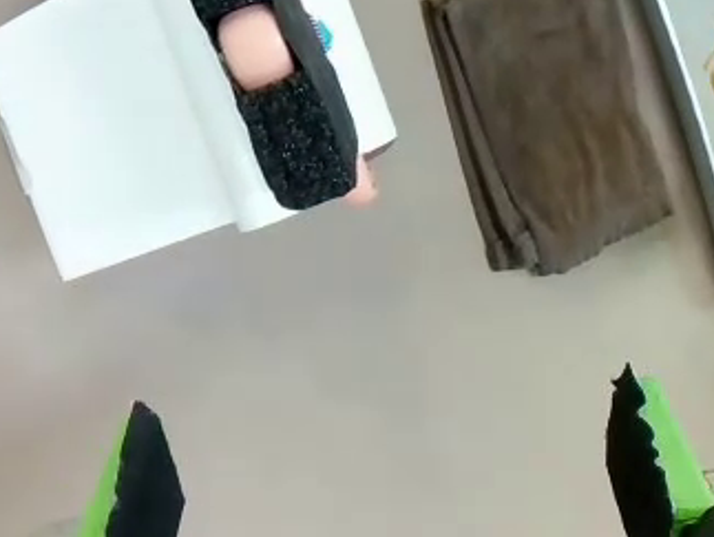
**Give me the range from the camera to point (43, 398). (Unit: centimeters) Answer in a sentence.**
It's about 29.8 cm away.

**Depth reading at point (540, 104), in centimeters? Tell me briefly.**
Depth: 45.6 cm.

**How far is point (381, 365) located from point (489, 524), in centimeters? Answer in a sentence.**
I'd say 12.0 cm.

